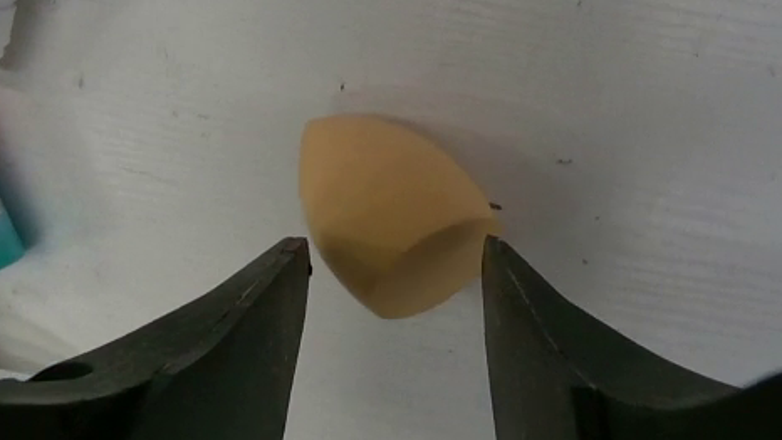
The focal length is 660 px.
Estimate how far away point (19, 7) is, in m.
0.193
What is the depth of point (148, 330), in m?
0.092
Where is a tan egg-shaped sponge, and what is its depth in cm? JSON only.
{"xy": [400, 220], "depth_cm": 14.5}
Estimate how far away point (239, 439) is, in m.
0.096
